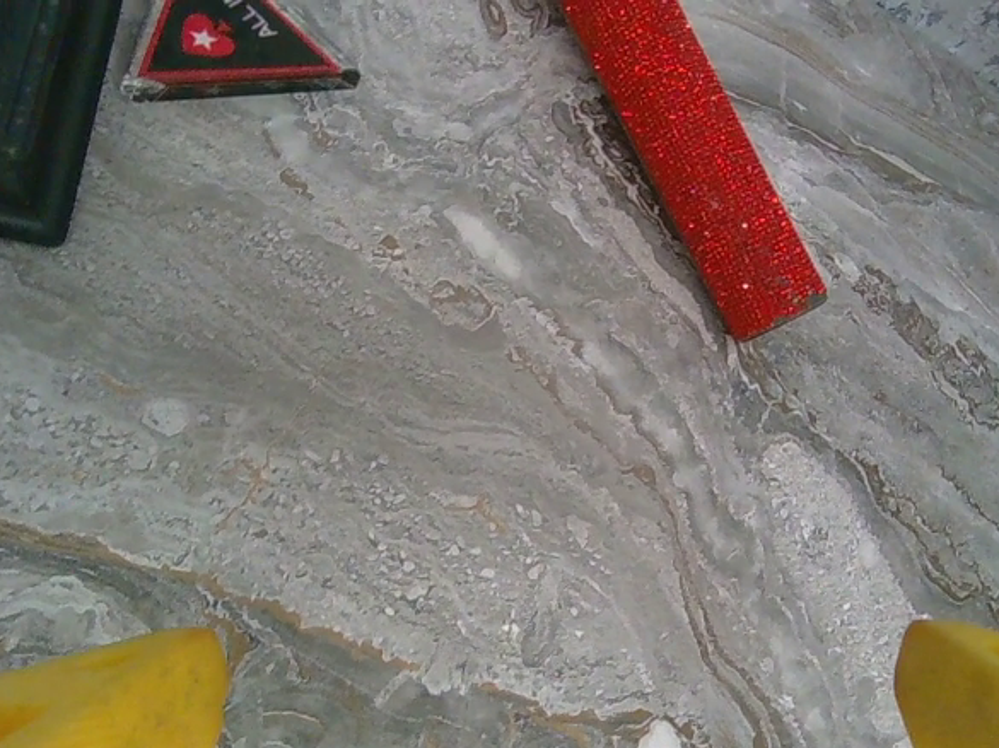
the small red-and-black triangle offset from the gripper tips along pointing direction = 16 cm.
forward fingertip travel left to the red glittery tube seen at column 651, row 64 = 21 cm.
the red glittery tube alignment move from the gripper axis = 3 cm to the right, 8 cm up.
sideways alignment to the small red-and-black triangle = 10 cm to the left.
